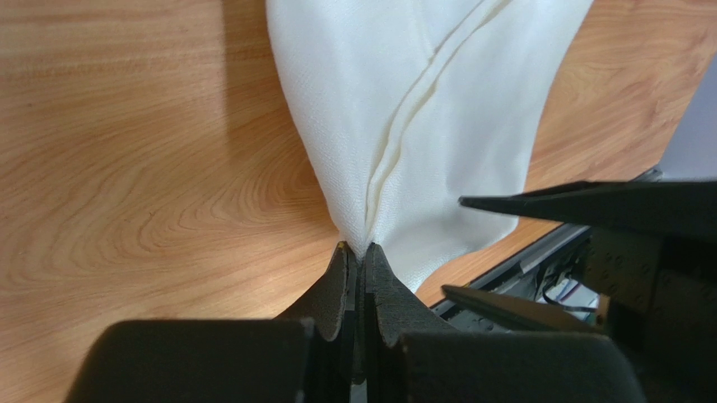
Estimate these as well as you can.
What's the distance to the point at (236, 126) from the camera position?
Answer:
14.9 cm
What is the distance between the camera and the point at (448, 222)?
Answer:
22.5 cm
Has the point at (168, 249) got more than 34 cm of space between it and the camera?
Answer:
No
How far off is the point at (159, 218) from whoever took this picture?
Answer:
14.8 cm
